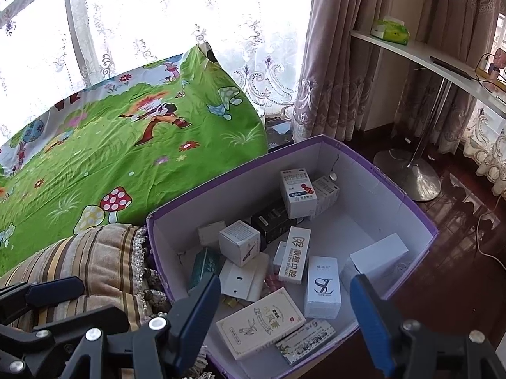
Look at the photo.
> would the white medicine carton at (298, 193) be more than 92 mm across
If something is missing from the image, reply "absent".
no
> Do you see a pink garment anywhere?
no
> Find a metal stand. Give the pixel, then the depth in mm. If something is missing from the image, reply "absent".
(419, 55), 623 mm
> Where in the image can you see a black box? If something is missing from the image, reply "absent".
(273, 218)
